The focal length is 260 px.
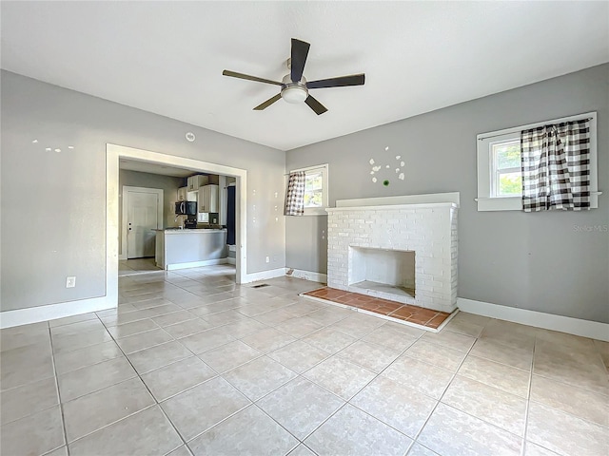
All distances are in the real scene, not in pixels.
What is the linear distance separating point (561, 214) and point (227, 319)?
3.91m

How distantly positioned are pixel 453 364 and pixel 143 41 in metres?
3.87

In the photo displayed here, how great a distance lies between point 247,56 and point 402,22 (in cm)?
140

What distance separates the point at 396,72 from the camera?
2.73 metres

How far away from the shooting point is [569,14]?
77.5 inches

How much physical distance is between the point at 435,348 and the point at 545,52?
2.96m

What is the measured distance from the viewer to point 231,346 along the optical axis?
2.38 meters

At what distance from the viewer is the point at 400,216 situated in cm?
366

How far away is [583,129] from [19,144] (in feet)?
19.7

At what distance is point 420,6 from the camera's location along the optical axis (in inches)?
74.9

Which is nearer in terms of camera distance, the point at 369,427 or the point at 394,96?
the point at 369,427

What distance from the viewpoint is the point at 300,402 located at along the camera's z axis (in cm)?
164

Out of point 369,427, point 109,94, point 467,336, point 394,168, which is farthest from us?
point 394,168

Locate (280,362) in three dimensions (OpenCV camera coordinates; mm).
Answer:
(-199, 1104, 2104)

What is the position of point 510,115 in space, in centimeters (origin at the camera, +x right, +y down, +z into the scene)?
(247, -135, 308)

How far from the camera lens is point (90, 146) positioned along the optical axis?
10.8 feet

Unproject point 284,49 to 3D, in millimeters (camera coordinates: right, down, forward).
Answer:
(-182, -1666, 2395)

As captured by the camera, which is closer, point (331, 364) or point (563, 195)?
point (331, 364)

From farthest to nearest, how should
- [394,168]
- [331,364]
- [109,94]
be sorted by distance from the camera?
[394,168]
[109,94]
[331,364]

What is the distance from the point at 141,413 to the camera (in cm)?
152

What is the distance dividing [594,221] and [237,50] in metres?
3.93

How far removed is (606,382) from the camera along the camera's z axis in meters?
1.87
